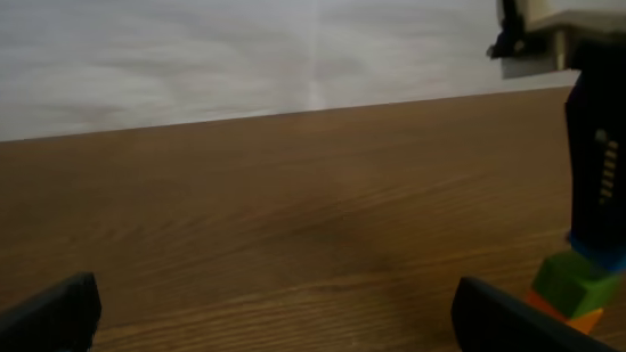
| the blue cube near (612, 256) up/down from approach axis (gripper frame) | Down 0.053 metres. |
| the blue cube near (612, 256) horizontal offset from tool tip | Right 0.173 metres. |
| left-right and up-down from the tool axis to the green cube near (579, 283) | Right 0.179 metres and down 0.085 metres. |
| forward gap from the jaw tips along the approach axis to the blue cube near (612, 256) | 0.082 metres. |
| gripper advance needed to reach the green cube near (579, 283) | 0.096 metres. |
